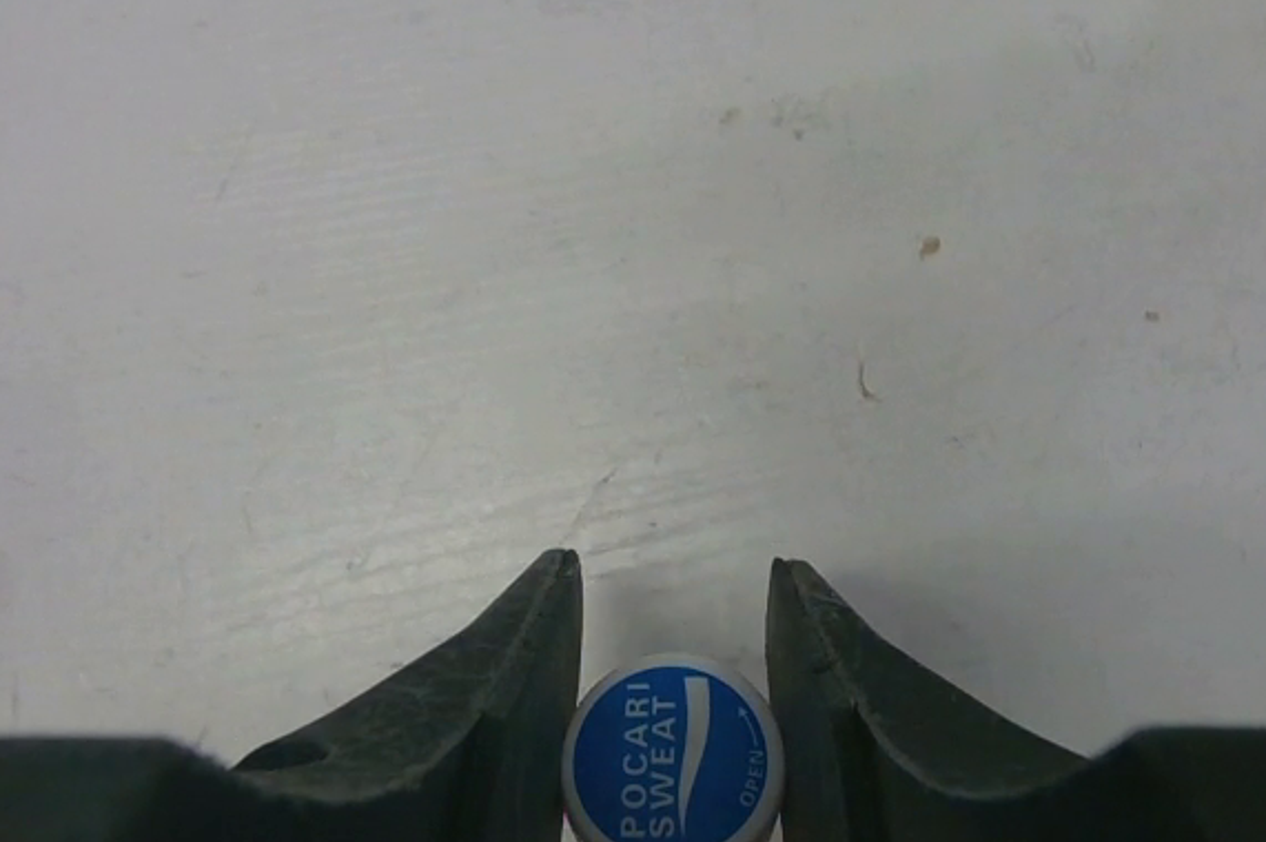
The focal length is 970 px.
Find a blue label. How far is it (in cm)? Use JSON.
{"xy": [670, 743], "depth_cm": 12.1}
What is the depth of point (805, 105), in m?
0.187
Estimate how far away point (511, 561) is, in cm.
17.5
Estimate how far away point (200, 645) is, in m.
0.175
